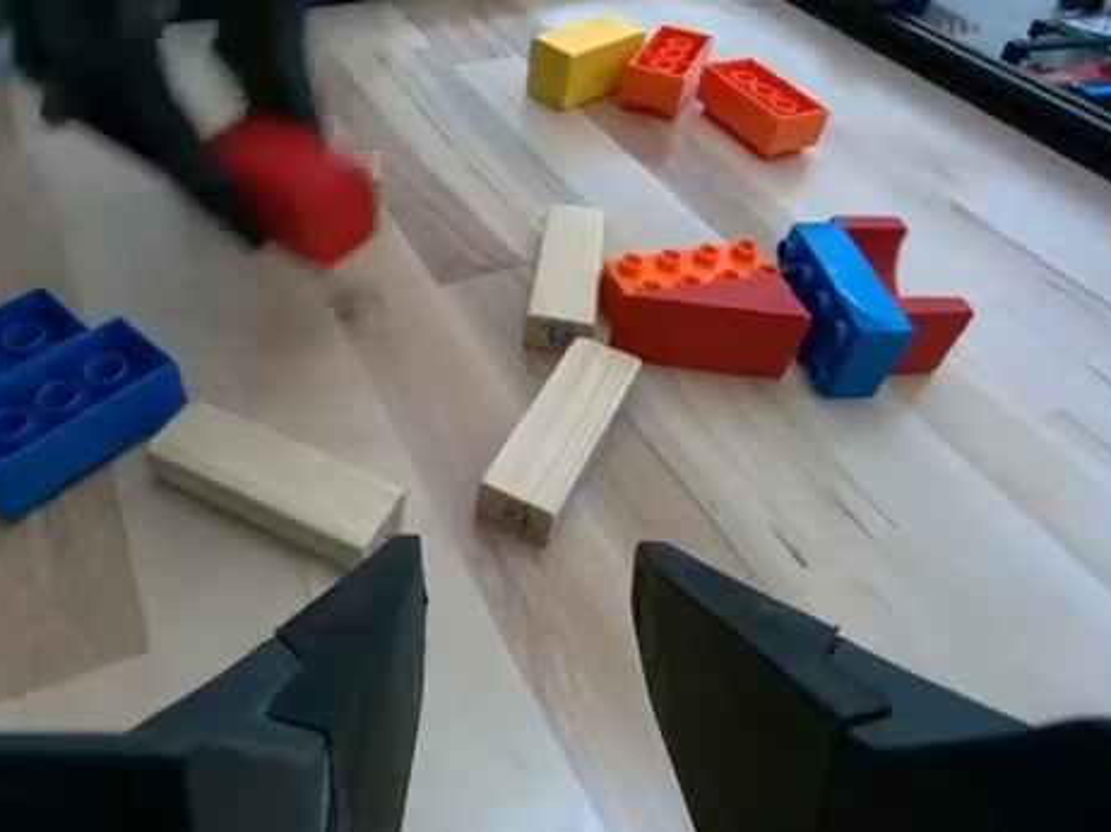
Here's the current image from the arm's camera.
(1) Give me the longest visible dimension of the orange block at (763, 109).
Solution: Approximately 6.7 centimeters.
